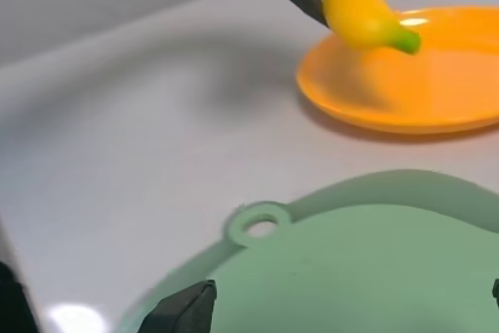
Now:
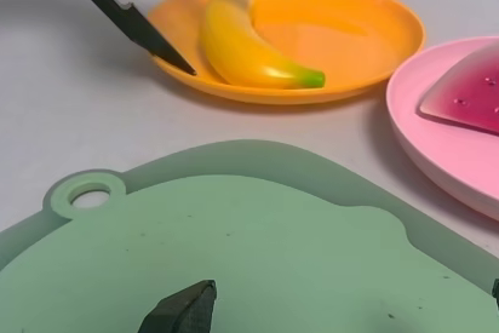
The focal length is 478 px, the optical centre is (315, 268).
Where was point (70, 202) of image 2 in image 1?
[244, 231]
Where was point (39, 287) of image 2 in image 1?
[224, 305]
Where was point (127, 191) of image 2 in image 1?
[292, 221]
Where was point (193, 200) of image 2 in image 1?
[351, 228]
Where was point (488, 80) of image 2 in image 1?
out of view
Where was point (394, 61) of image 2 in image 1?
out of view
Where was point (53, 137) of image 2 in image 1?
[228, 173]
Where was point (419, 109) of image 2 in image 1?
out of view
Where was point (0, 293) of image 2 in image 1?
hidden
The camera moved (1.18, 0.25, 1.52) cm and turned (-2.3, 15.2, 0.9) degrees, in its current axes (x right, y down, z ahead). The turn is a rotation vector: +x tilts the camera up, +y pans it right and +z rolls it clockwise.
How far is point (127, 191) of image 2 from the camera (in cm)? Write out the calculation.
In image 1: (292, 221)
Lens distortion: small
With the camera's turn undone = (292, 221) rotated by (2.3, -15.2, -0.9) degrees = (159, 200)
Shift in x = 159 - 127 = 32 px
Pixels from centre = 159 - 315 = -156 px
Depth = (focal length * move right - pixels from centre * move ahead) / shift = (478 * 1.18 - (-156) * 1.52) / 32 = (564.04 - (-237.12)) / 32 = 801.16 / 32 = 25.0 cm
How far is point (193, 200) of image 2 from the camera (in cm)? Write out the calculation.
In image 1: (351, 228)
Lens distortion: small
With the camera's turn undone = (351, 228) rotated by (2.3, -15.2, -0.9) degrees = (222, 208)
Shift in x = 222 - 193 = 29 px
Pixels from centre = 222 - 315 = -93 px
Depth = (focal length * move right - pixels from centre * move ahead) / shift = (478 * 1.18 - (-93) * 1.52) / 29 = (564.04 - (-141.36)) / 29 = 705.4 / 29 = 24.3 cm
